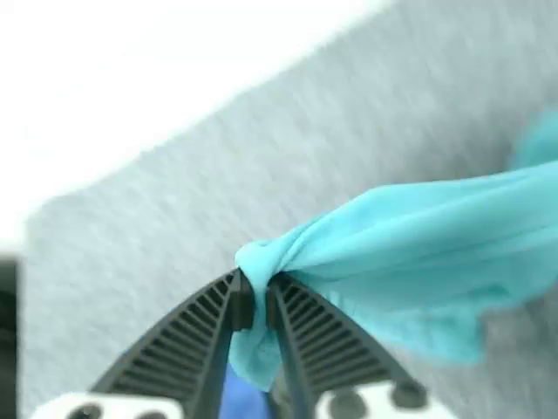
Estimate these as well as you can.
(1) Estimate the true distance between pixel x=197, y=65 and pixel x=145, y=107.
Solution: 7.4 cm.
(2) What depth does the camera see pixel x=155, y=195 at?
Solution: 40.9 cm.
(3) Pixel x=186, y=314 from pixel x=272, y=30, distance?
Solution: 36.8 cm.
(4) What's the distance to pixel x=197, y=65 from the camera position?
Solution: 42.8 cm.
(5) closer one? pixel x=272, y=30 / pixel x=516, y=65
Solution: Pixel x=516, y=65.
